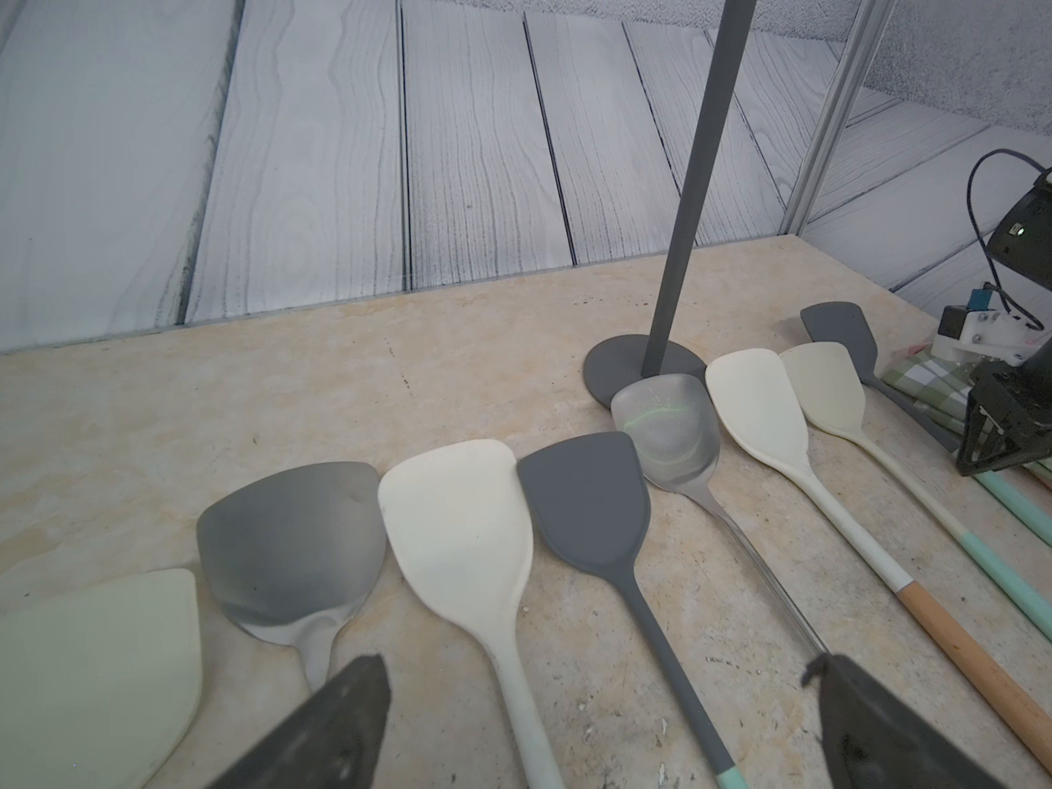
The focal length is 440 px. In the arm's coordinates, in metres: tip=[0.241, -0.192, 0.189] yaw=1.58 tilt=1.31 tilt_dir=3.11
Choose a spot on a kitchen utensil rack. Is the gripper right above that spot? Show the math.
Kitchen utensil rack: at (693, 170)
Where the gripper would land: below the image
Gap right in the image ≈ 0.079 m
Gap up in the image ≈ 0.325 m
Image right, in the arm's axes = (cos(yaw), sin(yaw)) = (cos(1.58), sin(1.58)) = (-0.009, 1.000)
Image up, in the arm's axes = (-sin(yaw), cos(yaw)) = (-1.000, -0.009)
Move = gap right × image right + gap up × image up = 0.079 × (-0.009, 1.000) + 0.325 × (-1.000, -0.009) = (-0.326, 0.076) m
Target = tip + move = (0.241, -0.192) + (-0.326, 0.076) = (-0.085, -0.116) m
Distance to move = √((-0.326)² + 0.076²) = 0.335 m
Lined up (within 0.02 m)? 0.335 ≥ 0.02, so no
